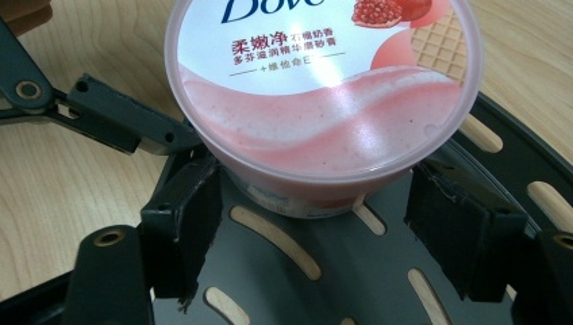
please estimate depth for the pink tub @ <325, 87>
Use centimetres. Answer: around 7.0 centimetres
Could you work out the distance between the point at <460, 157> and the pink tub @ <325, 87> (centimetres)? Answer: around 12.9 centimetres
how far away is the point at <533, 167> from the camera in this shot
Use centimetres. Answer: around 13.5 centimetres
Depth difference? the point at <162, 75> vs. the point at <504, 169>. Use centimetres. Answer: around 4.7 centimetres
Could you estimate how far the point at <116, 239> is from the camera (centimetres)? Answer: around 6.2 centimetres
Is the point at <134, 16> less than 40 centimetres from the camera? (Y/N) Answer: Y
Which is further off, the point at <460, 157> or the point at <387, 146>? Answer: the point at <460, 157>
